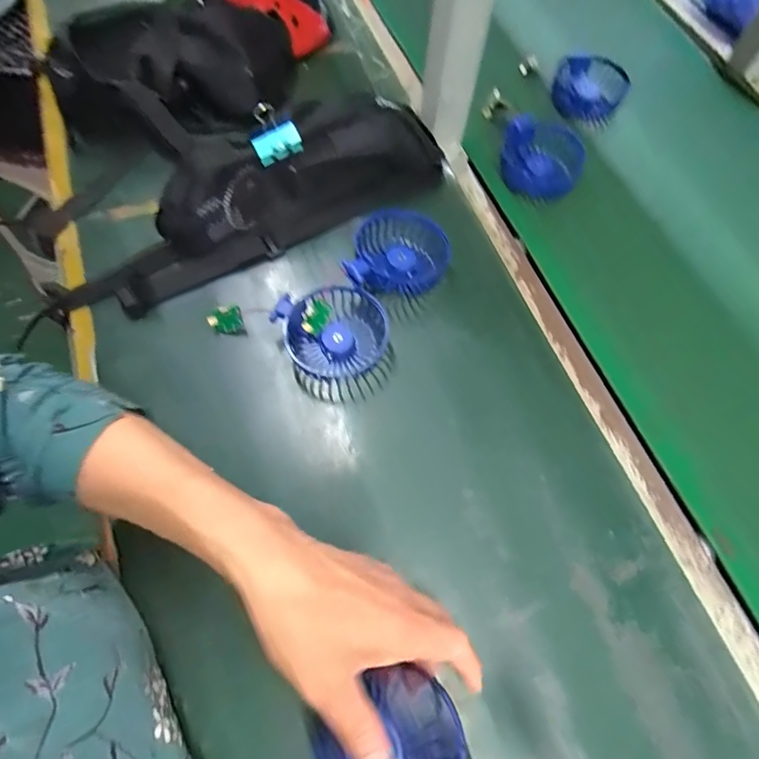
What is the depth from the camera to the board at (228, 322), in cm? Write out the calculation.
Opposite edges: (206, 321), (243, 321)
Physical size across the view ≈ 3.4 cm
Apparent size = 243 - 206 = 37 px
Focal length ≈ 480 px
Distance from the camera = focal length × physical size / apparent size = 480 × 3.4 / 37 = 44.1 cm
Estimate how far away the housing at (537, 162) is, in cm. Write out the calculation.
Opposite edges: (532, 116), (532, 201)
Physical size across the view ≈ 9.4 cm
Apparent size = 201 - 116 = 85 px
Distance from the camera = focal length × physical size / apparent size = 480 × 9.4 / 85 = 53.1 cm
